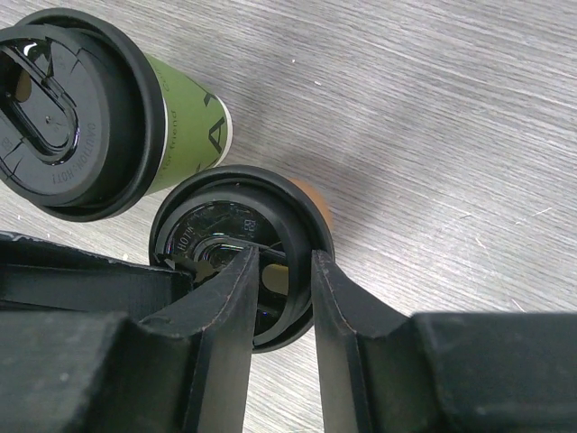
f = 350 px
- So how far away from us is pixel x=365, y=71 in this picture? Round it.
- about 0.22 m
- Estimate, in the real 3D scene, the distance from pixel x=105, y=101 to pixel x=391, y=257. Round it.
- about 0.19 m
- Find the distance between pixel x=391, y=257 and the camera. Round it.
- about 0.24 m
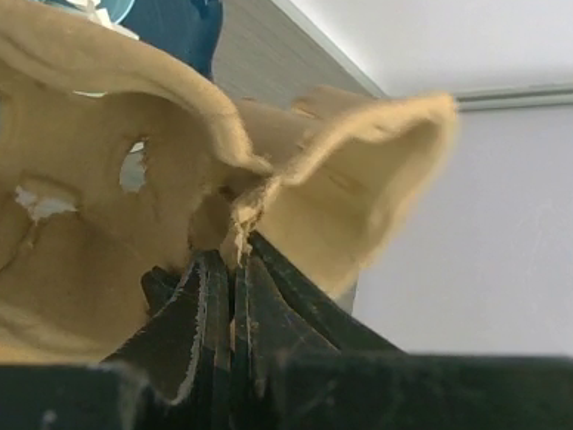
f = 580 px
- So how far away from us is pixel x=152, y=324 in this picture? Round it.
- about 0.10 m
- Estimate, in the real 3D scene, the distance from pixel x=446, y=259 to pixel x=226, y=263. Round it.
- about 0.91 m
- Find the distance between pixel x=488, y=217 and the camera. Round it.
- about 0.98 m
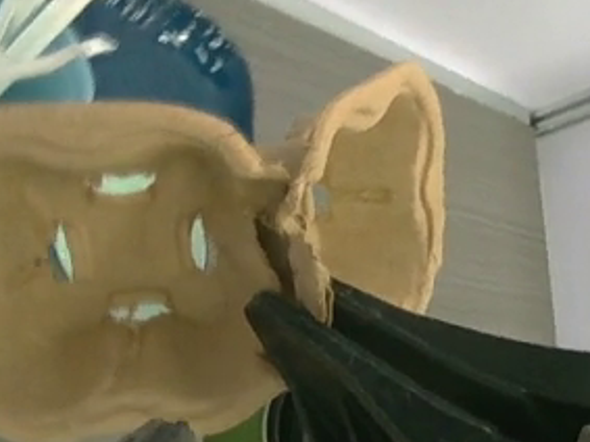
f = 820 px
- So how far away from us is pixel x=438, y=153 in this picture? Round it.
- about 0.30 m
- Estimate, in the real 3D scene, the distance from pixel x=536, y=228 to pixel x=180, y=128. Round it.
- about 0.84 m
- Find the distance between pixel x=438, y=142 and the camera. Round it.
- about 0.30 m
